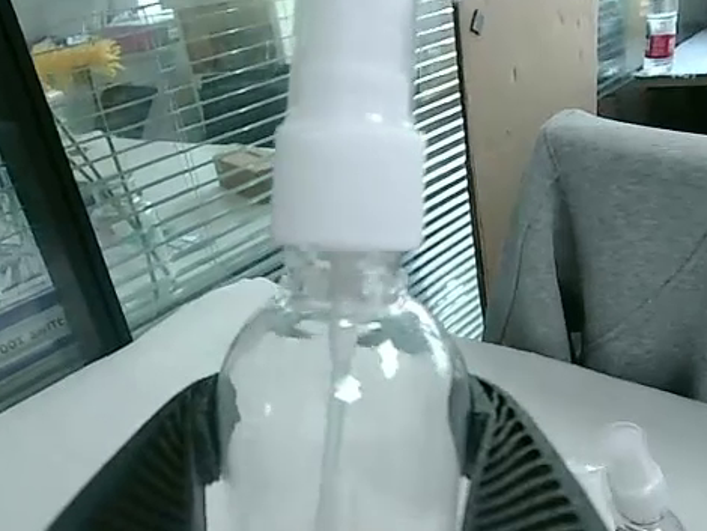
Which of these is closer to the viewer: the point at <47, 295> or the point at <476, 525>?
the point at <476, 525>

Which of these is closer to the viewer: the point at <131, 348> or the point at <340, 522>?
the point at <340, 522>

Which of these is closer to the viewer: the point at <364, 427> or the point at <628, 307>?
the point at <364, 427>

Work out how far the point at <540, 512> is from the camera's viewpoint.
0.092 metres

